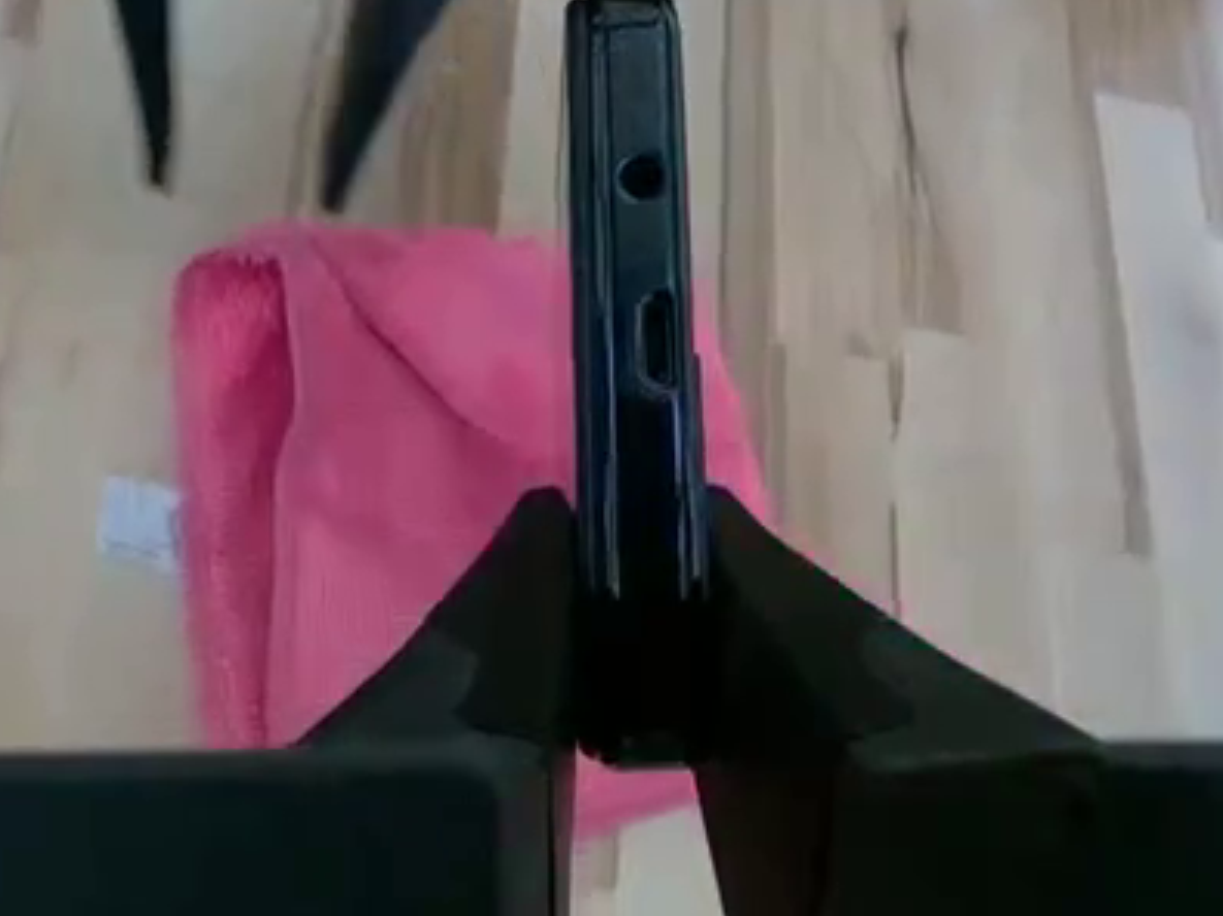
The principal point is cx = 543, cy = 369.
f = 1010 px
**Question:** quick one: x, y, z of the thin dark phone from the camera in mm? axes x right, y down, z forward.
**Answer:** 9, 9, 84

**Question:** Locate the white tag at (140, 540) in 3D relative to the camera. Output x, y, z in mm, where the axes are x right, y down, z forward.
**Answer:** -97, 42, 246

